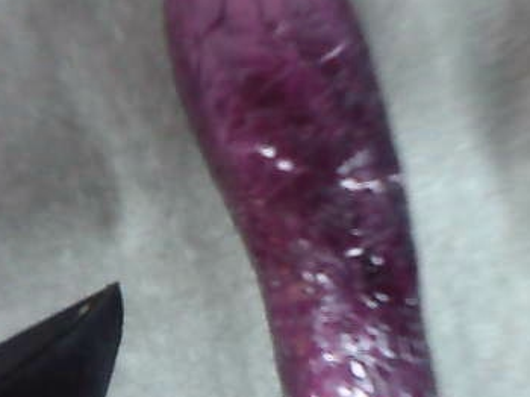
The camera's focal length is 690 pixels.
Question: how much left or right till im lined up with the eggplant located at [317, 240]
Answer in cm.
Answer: 0.7 centimeters to the left

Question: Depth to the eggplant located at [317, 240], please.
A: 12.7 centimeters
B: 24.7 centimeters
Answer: A: 12.7 centimeters

